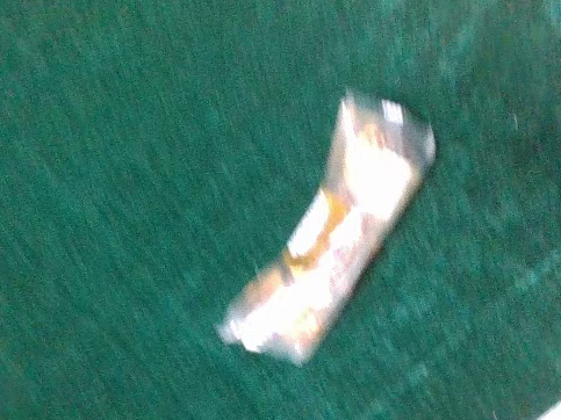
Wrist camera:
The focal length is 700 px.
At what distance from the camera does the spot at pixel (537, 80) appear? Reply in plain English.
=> The spot at pixel (537, 80) appears at a camera distance of 13.2 inches.
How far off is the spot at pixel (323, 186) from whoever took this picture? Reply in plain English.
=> The depth of the spot at pixel (323, 186) is 13.3 inches.
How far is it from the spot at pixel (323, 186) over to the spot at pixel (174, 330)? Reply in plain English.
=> The distance of the spot at pixel (323, 186) from the spot at pixel (174, 330) is about 4.3 inches.
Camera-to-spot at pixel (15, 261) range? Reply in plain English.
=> From the lens, the spot at pixel (15, 261) is about 14.5 inches away.
